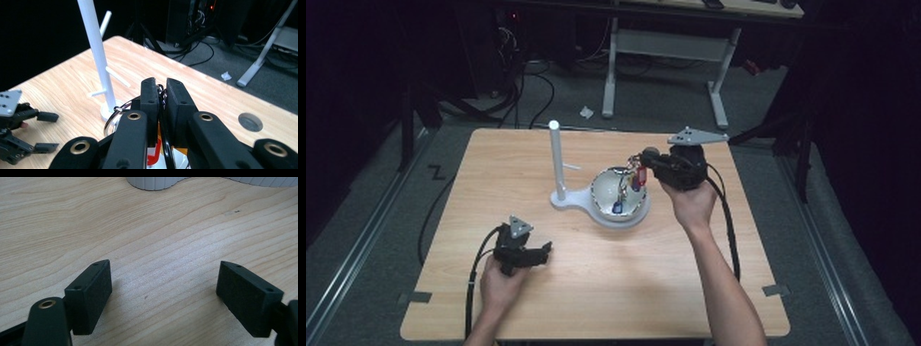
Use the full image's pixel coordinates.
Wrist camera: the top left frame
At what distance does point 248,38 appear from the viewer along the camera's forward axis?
5.902ft

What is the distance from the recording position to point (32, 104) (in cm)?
40.7

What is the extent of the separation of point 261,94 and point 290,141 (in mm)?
1143

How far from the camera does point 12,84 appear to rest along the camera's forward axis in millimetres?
828

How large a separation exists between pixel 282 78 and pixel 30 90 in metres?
1.787

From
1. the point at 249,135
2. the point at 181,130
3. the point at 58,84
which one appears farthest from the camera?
the point at 58,84

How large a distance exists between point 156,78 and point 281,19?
132.4cm

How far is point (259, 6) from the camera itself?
1.579 meters

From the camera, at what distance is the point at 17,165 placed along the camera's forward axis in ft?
0.985

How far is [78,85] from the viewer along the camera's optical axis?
1.477 ft

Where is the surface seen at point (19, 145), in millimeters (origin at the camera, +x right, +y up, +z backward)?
(-206, -96, -250)

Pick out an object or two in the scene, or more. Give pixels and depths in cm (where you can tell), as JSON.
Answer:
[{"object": "metal key ring", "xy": [112, 117]}, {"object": "pole", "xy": [98, 53], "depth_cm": 26.0}]

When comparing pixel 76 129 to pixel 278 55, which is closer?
pixel 76 129

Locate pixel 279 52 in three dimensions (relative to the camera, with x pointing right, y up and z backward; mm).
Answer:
(1349, 328, -1660)

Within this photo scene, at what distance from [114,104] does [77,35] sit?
2.748 feet

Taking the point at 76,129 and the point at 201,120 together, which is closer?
the point at 201,120

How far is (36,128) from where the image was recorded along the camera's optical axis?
356 millimetres

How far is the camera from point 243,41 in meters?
1.817
